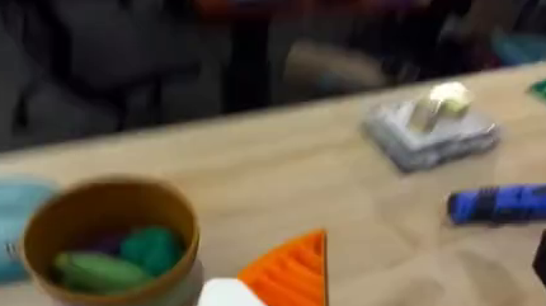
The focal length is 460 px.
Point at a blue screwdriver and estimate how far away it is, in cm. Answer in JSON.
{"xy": [536, 201], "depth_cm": 59.8}
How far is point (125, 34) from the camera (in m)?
1.57
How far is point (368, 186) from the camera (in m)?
0.63
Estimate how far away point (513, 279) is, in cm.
55.8
